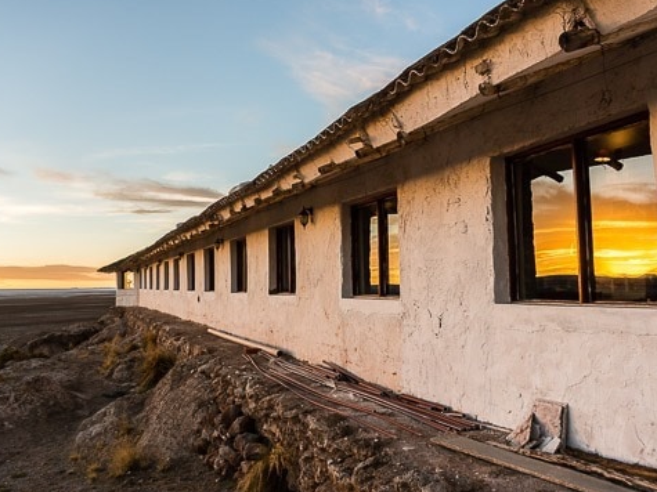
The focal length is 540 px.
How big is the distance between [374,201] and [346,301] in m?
1.43

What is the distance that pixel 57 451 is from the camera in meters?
8.66

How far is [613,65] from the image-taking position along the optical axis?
3.87 meters

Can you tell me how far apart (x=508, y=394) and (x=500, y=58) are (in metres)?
2.69

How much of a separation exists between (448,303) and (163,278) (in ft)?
66.3

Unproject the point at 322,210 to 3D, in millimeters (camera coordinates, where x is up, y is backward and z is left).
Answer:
(530, -8140, 95)

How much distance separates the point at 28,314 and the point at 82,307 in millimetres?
12425

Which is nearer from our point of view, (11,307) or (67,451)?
(67,451)

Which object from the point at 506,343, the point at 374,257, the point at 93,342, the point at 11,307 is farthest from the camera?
the point at 11,307

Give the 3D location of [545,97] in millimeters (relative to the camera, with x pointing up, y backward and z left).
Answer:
(1171, -4398, -1699)

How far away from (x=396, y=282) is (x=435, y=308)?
54.0 inches

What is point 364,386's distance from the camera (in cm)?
672

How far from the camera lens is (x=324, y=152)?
681 centimetres

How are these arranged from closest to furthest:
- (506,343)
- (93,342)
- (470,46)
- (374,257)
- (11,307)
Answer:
(470,46)
(506,343)
(374,257)
(93,342)
(11,307)

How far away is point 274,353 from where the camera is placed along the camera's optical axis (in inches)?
367

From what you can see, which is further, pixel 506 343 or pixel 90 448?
pixel 90 448

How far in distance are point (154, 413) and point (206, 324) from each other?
6.37 meters

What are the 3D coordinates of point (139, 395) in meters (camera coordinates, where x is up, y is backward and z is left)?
(-2.99, -10.52, 3.78)

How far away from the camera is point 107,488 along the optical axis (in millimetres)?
6673

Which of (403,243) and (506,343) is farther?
(403,243)

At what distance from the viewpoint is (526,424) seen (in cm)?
430

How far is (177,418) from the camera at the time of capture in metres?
8.21

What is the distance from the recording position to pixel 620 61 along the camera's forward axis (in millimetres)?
3819
